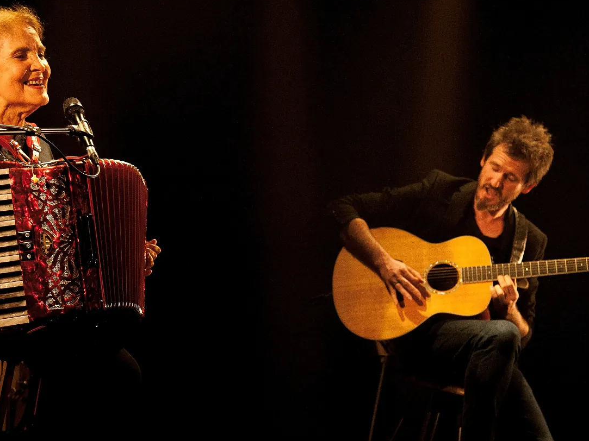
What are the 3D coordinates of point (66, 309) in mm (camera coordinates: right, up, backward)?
(-672, -261, -2078)

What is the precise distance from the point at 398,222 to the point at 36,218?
6.80 feet

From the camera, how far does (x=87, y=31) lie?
12.2 feet

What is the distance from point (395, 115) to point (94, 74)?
5.34ft

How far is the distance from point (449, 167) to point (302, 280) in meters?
0.99

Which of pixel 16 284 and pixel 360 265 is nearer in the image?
pixel 16 284

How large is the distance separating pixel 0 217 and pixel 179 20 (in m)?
2.14

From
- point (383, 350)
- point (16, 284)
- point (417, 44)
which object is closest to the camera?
point (16, 284)

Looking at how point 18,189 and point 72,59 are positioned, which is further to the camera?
point 72,59

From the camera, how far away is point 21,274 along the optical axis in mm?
2027

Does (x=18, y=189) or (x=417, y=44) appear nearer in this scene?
(x=18, y=189)

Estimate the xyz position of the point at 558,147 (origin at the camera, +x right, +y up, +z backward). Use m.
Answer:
(1.37, 0.37, -3.98)

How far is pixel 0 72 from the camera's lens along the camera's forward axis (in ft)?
8.54

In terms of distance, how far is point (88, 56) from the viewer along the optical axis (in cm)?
370

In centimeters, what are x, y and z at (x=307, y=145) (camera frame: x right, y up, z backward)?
(7, 41, -402)

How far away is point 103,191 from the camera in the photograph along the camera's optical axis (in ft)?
7.33

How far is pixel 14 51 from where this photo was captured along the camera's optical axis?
2609 millimetres

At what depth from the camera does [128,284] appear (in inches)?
89.8

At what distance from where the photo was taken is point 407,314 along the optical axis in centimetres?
336

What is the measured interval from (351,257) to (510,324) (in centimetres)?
83

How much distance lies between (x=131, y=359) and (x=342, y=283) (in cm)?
124

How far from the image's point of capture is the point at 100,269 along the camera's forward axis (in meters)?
2.17

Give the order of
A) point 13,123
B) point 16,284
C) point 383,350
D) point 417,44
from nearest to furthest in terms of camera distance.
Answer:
point 16,284
point 13,123
point 383,350
point 417,44
